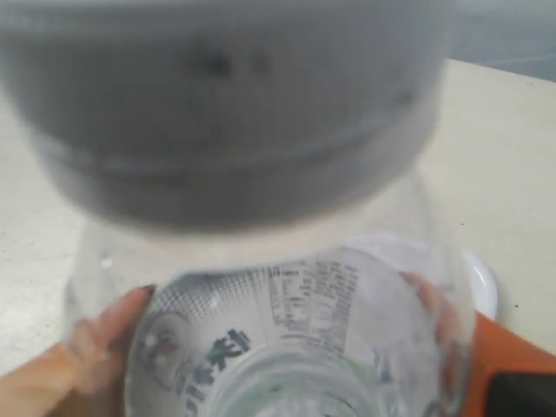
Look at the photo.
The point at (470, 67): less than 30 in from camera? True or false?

true

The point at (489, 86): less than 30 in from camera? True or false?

true

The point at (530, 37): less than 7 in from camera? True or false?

false

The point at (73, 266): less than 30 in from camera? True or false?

true

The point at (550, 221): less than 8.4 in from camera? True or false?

false

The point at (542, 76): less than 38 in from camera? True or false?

true

